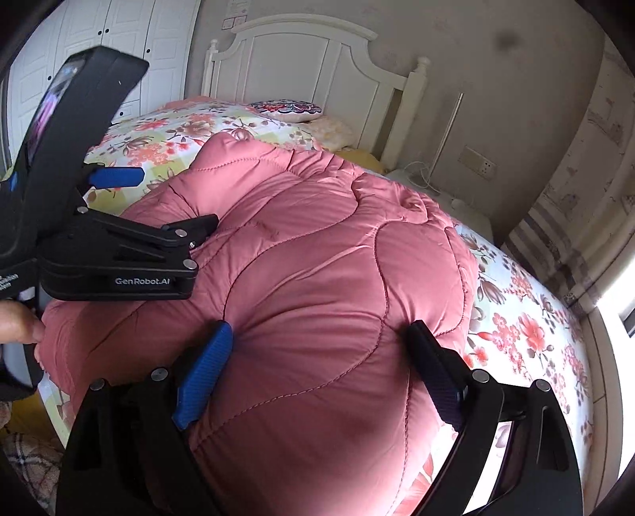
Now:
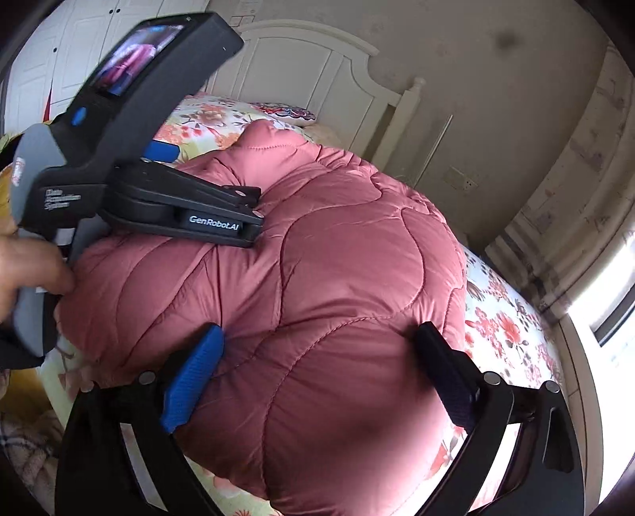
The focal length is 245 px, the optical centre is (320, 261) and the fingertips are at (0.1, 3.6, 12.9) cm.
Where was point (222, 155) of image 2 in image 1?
[175, 182]
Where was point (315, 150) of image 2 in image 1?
[285, 157]
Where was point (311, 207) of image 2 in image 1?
[258, 245]
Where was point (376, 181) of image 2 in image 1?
[358, 187]
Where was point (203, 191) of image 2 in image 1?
[131, 245]
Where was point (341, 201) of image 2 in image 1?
[293, 229]
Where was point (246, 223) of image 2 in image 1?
[176, 277]
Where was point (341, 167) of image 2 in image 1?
[315, 175]
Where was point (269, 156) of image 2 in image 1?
[225, 175]
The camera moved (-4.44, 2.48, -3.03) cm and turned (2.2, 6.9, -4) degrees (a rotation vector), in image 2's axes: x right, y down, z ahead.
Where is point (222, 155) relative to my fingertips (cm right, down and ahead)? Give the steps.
Match in image 1: (175, 182)
Lens distortion: too large to triangulate
Estimated depth ≈ 17.1 cm
Right of the camera ≈ -7.8 cm
Down from the camera ≈ -8.4 cm
From the fingertips = (right, down, depth) - fingertips = (-7.8, -8.4, 17.1) - (0.1, 3.6, 12.9) = (-7.9, -12.0, 4.2) cm
Between the fingers? no
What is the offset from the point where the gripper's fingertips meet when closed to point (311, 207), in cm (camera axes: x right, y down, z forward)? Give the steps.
Match in image 1: (258, 245)
Lens distortion: small
With the camera's turn undone = (258, 245) rotated by (-2.2, -6.9, 4) degrees = (227, 249)
Disparity in x = 227 - 311 = -84 px
Pixels from centre = 227 - 320 = -93 px
Depth = (focal length · move right - pixels from centre · move ahead) / disparity = (245 · (-4.44) - (-93) · (-3.03)) / (-84) = (-1087.8 - 281.79) / (-84) = -1369.59 / (-84) = 16.3 cm
Right of the camera = (x - centre x) · depth / focal length = (311 - 320) · 16.3 / 245 = -0.6 cm
Down from the camera = (y - centre y) · depth / focal length = (207 - 261) · 16.3 / 245 = -3.6 cm
From the fingertips = (right, down, depth) - fingertips = (-0.6, -3.6, 16.3) - (0.1, 3.6, 12.9) = (-0.7, -7.2, 3.4) cm
Between the fingers? no
